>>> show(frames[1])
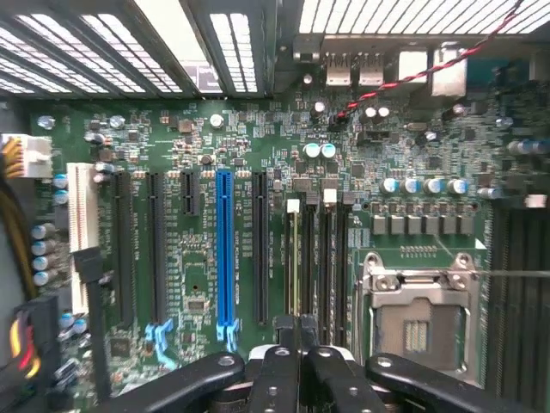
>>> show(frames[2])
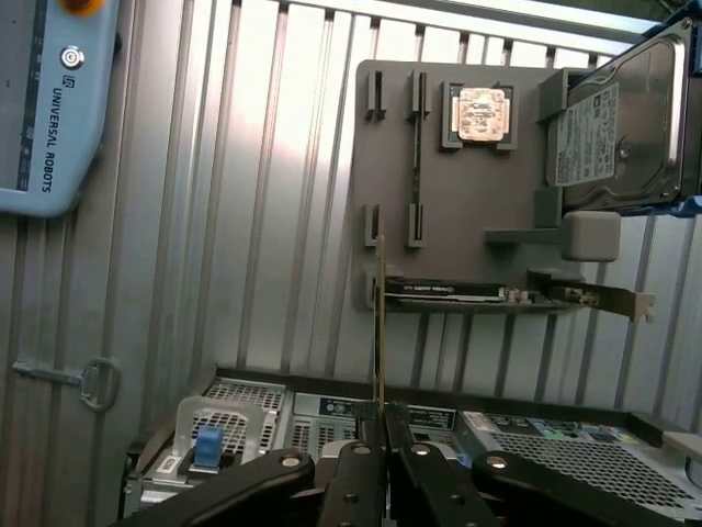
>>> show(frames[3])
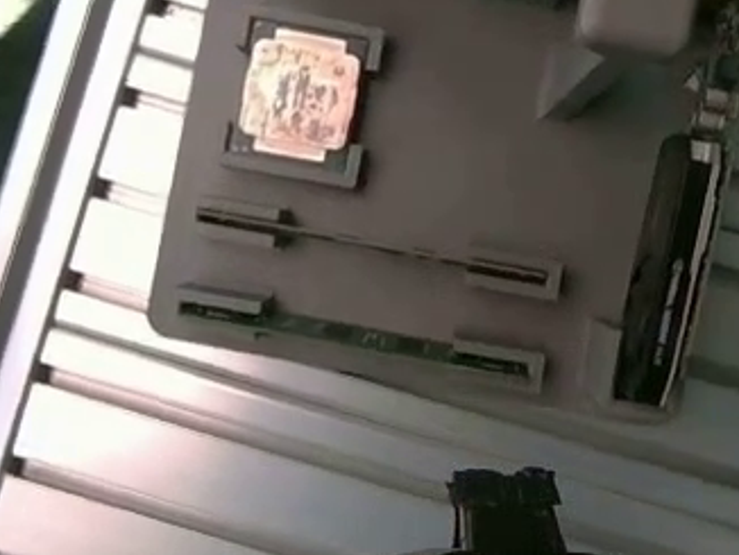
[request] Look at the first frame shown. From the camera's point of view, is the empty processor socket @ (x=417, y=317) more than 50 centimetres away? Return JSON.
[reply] {"estimate": false}
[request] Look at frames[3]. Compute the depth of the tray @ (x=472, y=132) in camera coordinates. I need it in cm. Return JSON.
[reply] {"estimate_cm": 35.8}
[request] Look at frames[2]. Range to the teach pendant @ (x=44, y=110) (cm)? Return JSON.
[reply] {"estimate_cm": 32.8}
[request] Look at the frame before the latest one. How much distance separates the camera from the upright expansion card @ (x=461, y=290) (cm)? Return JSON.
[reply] {"estimate_cm": 31.2}
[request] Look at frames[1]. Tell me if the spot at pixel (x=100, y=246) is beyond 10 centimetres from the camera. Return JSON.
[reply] {"estimate": true}
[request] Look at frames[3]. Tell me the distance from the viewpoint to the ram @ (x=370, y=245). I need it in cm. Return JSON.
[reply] {"estimate_cm": 34.2}
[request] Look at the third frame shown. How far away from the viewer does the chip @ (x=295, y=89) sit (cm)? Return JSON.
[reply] {"estimate_cm": 35.0}
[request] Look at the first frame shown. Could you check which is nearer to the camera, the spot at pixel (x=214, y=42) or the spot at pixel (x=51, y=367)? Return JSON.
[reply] {"estimate": "spot at pixel (x=214, y=42)"}
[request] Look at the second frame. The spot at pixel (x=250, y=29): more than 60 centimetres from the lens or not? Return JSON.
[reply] {"estimate": false}
